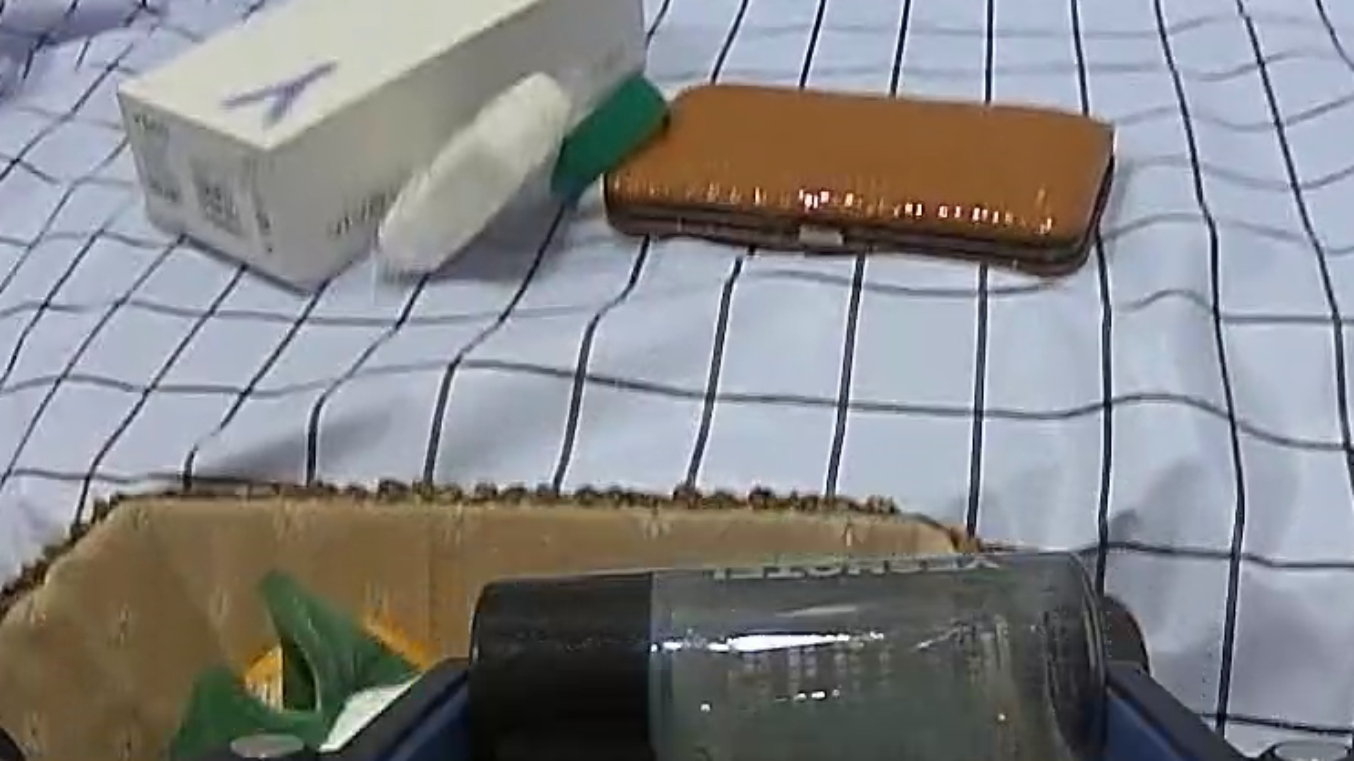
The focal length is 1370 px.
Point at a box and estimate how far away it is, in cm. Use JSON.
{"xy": [280, 135], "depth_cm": 39.0}
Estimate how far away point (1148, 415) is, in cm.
33.4
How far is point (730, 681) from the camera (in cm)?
12.4
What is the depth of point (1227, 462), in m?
0.324
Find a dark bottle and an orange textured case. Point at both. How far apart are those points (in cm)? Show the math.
Dark bottle: pixel (947, 670), depth ~ 12.4 cm
Orange textured case: pixel (756, 168), depth ~ 41.9 cm
Gap across the image ~ 8.9 cm
Depth gap = 41.9 - 12.4 = 29.5 cm
Straight-line distance = sqrt(gap across the image**2 + depth gap**2) = sqrt(8.9**2 + 29.5**2) = 30.8 cm
